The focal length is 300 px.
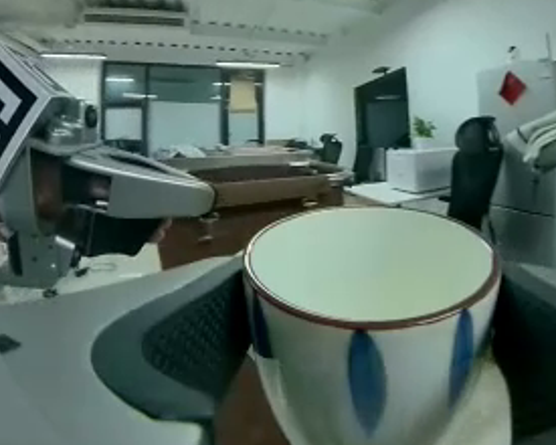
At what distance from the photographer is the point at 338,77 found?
438.1cm

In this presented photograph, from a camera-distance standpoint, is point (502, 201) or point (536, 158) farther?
point (502, 201)

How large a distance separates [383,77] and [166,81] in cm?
392.9

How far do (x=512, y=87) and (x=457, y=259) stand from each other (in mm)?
1731

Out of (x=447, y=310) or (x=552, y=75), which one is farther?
(x=552, y=75)

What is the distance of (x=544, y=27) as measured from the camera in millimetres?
1182

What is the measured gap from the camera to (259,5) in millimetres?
3394

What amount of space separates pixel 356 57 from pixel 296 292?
14.540 ft

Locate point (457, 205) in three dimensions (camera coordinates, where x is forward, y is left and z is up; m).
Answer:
(1.262, -0.812, 0.036)

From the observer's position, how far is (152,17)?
3314 mm

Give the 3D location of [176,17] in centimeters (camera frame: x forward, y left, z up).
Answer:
(337.1, 145.2, 243.5)

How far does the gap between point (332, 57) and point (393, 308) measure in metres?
5.241

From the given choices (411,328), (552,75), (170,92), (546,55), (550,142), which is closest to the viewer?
(411,328)

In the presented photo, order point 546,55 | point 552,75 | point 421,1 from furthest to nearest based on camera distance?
point 421,1, point 546,55, point 552,75

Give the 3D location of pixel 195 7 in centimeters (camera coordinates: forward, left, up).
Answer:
(350.0, 129.7, 271.5)

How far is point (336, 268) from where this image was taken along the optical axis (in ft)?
0.281

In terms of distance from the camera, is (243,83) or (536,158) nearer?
(536,158)

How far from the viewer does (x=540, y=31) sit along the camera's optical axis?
1221 millimetres

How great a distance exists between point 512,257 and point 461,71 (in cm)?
163.5

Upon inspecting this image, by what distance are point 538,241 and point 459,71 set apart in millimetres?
1635

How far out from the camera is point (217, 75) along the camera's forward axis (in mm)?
5037

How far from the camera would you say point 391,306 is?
71 mm

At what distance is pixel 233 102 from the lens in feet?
16.918
